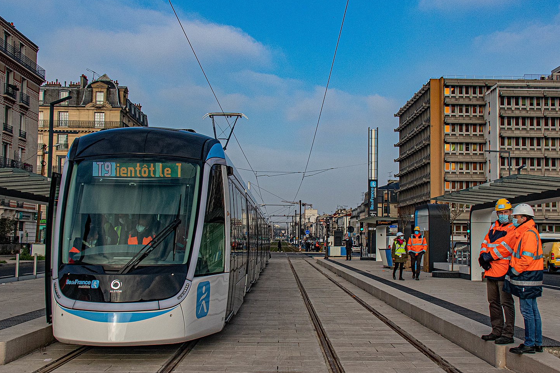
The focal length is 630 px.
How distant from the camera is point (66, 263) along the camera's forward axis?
309 inches

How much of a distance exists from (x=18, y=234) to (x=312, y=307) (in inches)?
1531

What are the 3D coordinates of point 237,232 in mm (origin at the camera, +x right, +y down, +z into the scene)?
(-736, 794, 11015)

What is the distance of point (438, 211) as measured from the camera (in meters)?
23.0

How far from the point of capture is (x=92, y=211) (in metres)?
8.09

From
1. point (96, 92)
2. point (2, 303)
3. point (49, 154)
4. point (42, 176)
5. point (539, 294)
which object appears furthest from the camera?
point (96, 92)

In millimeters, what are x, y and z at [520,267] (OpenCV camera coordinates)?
(2679, 904, 6971)

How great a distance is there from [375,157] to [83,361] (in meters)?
54.0

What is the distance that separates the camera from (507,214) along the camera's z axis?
25.2 ft

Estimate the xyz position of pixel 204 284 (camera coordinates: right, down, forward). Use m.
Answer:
(-0.96, 1.26, 8.11)

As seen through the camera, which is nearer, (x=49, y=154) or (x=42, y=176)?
(x=42, y=176)

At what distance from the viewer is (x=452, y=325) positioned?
9.55 metres

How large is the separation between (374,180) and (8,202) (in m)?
32.2

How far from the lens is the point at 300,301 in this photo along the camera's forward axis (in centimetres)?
1618

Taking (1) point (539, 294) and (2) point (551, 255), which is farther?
(2) point (551, 255)

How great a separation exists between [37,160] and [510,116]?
49474 millimetres

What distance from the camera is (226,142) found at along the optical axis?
74.9 ft

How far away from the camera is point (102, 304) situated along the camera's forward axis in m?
7.41

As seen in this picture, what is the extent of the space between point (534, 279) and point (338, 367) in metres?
2.48

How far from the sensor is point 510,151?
69166 mm

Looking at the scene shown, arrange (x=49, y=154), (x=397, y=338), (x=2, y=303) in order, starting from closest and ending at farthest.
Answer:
(x=397, y=338)
(x=2, y=303)
(x=49, y=154)

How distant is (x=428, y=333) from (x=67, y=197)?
20.3ft

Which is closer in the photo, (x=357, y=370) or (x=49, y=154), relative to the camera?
(x=357, y=370)
